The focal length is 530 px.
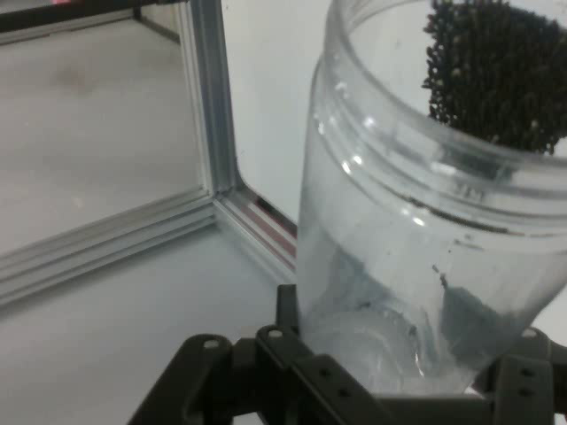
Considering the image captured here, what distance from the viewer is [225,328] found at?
0.846m

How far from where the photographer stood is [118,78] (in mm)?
1871

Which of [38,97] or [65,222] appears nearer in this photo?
[65,222]

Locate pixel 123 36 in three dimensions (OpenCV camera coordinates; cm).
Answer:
(-68.9, -75.7, 232.5)

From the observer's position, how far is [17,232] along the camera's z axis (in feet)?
3.660

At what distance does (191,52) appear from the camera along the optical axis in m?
0.926

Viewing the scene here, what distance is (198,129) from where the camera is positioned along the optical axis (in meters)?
1.014

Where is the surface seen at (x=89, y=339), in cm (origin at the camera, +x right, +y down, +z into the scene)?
(-29.7, 19.6, 82.9)

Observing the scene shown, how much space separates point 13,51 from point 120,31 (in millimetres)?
471

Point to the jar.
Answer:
(425, 221)

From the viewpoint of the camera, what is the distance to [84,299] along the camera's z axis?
0.905 m

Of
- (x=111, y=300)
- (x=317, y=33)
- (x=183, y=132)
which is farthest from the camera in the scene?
(x=183, y=132)

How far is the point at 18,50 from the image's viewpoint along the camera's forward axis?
2150 millimetres

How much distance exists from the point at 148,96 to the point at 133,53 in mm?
501

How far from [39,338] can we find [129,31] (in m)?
1.899

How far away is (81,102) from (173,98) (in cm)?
27.9

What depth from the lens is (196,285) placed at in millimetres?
934

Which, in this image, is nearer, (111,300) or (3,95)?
(111,300)
